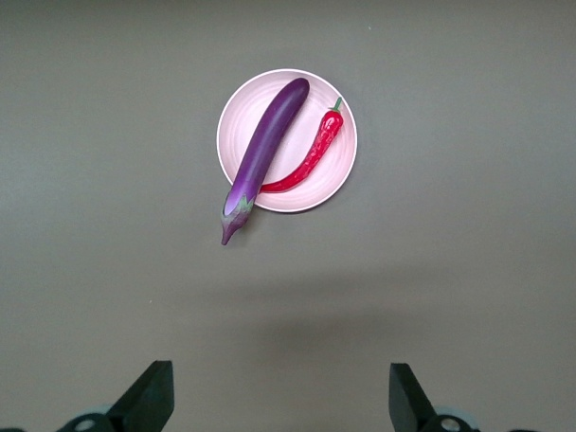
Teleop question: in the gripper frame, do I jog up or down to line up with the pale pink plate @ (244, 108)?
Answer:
up
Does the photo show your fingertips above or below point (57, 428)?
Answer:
above
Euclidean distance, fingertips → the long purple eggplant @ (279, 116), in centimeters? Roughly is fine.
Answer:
approx. 40 centimeters
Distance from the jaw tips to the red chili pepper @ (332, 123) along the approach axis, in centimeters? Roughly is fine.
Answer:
approx. 36 centimeters
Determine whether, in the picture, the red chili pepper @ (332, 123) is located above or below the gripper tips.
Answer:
above
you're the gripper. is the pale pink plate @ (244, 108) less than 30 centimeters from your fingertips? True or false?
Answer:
false
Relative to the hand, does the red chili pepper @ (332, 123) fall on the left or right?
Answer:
right
